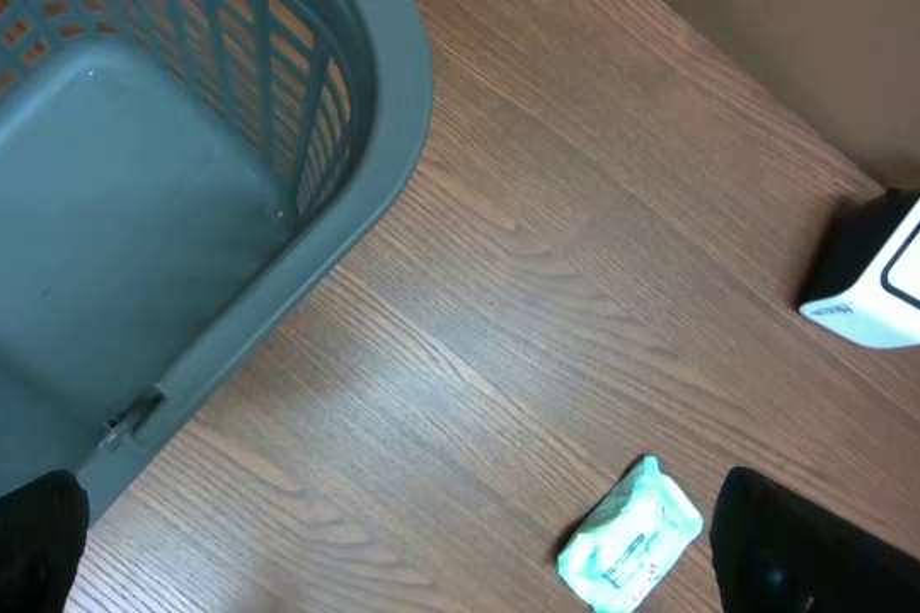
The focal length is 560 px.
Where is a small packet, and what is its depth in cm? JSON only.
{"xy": [629, 542], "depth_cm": 44.8}
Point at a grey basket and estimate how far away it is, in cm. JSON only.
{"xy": [123, 160], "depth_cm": 43.9}
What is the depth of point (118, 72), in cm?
44.0
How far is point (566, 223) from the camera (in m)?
0.484
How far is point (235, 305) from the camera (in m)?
0.172
